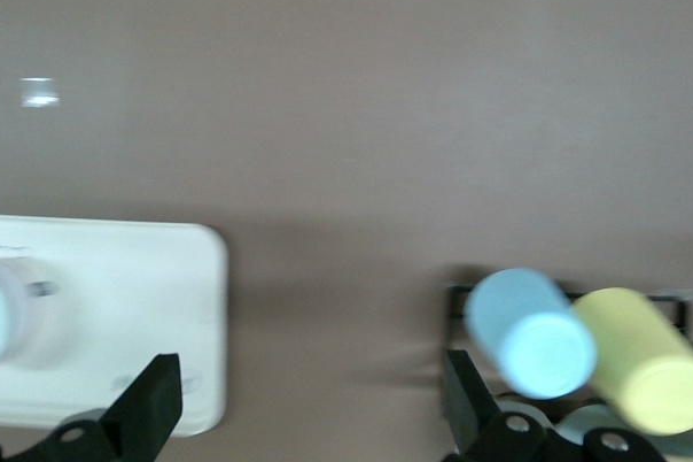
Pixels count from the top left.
To grasp the yellow cup at x=649, y=375, the jaws have to slide right.
The side-to-side move that centers the gripper on the light blue cup at x=521, y=323 is 126 millimetres right.
Moving straight along its axis, the tool tip reaches the level of the light blue cup at x=521, y=323 after 121 millimetres.
Moving straight along its axis, the tool tip reaches the level of the yellow cup at x=649, y=375 after 110 millimetres.
